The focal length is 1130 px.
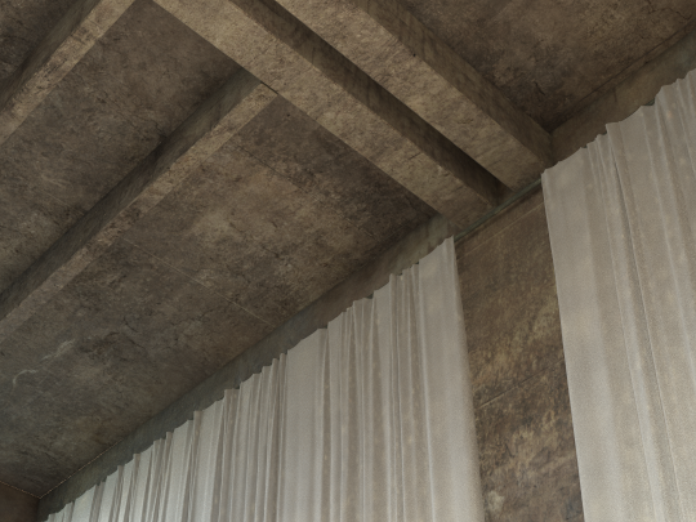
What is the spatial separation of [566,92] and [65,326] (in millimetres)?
6273

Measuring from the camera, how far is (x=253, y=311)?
12881 millimetres

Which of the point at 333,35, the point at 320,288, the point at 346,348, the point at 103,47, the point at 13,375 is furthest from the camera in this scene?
the point at 13,375

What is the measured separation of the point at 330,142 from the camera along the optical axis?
436 inches

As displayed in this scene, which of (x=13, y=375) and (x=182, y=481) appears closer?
(x=182, y=481)

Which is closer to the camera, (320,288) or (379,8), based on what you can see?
(379,8)

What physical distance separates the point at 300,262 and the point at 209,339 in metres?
1.73

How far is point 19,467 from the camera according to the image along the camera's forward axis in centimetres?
1527

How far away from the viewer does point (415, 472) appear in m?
9.60

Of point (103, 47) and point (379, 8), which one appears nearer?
point (379, 8)

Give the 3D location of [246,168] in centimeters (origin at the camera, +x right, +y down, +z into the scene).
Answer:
(-99, -90, 1134)

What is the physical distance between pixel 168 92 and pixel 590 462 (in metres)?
5.21

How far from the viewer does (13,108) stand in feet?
33.3

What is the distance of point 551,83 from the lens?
10521 mm

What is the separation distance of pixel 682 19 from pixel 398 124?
2.61m

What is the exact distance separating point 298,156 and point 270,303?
86.5 inches

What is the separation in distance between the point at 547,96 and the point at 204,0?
10.8 ft

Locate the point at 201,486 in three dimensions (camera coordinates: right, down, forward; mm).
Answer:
(-1605, 2467, 12285)

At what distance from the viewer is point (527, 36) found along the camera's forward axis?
10171 mm

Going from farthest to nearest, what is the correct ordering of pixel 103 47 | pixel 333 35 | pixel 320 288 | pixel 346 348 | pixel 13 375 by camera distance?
pixel 13 375, pixel 320 288, pixel 346 348, pixel 103 47, pixel 333 35

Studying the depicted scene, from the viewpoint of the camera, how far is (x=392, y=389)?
410 inches

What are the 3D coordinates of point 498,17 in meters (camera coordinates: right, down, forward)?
(1.30, -2.09, 10.04)

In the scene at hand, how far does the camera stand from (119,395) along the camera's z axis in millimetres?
14059
